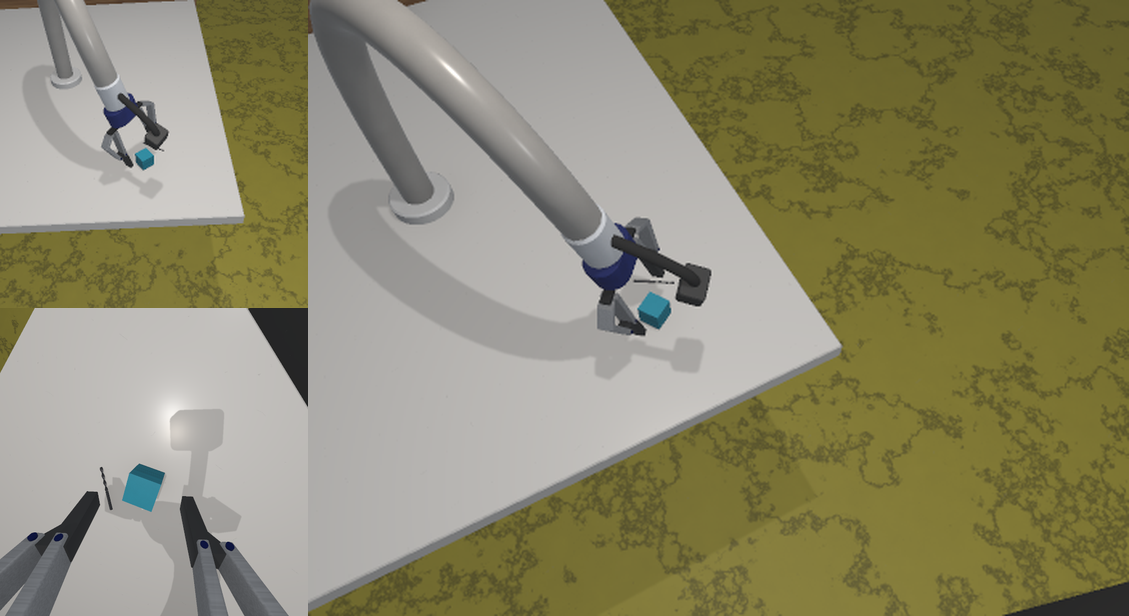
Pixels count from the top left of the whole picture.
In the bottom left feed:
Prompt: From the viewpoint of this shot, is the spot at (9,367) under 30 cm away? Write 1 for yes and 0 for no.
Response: 1

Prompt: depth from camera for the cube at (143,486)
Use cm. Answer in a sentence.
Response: The cube at (143,486) lies at roughly 12.4 cm from the camera.

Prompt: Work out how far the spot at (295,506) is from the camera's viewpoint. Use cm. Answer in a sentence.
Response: In this image, the depth of the spot at (295,506) is roughly 13.3 cm.

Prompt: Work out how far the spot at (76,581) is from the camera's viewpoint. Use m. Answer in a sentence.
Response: Measured from the camera, the spot at (76,581) is 0.233 m away.

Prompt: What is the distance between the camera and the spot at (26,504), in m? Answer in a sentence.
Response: The spot at (26,504) has a depth from the camera of 0.204 m.

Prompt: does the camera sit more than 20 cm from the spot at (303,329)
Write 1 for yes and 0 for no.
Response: 1

